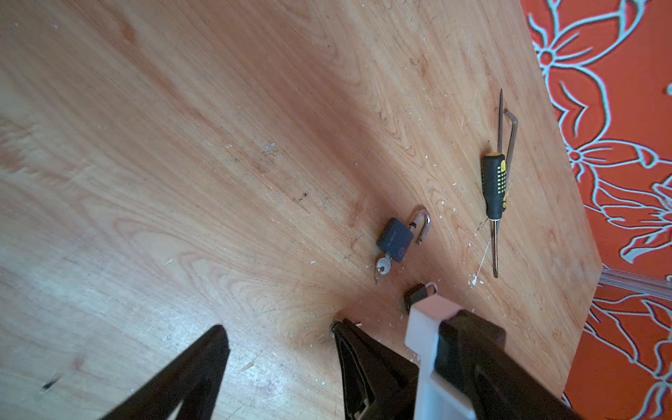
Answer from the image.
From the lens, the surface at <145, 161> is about 15.9 centimeters away.
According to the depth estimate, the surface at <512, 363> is 7.2 centimeters from the camera.
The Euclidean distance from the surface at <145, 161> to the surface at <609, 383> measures 104.9 centimeters.
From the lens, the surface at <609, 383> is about 60.9 centimeters away.
